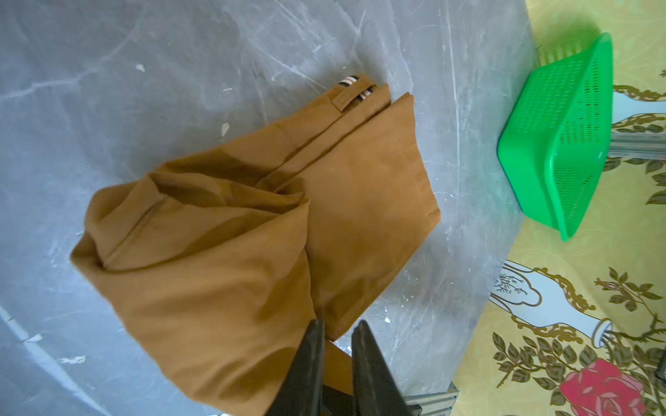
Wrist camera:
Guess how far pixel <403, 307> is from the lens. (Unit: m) I'd say 0.399 metres.
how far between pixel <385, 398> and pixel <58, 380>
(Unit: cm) My estimate is 24.8 centimetres.
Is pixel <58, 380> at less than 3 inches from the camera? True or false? False.
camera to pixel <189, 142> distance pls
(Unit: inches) Looks like 7.1 inches.
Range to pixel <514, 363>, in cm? It's about 58.6 centimetres away.
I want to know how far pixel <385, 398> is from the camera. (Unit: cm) Depth: 6.1 centimetres.
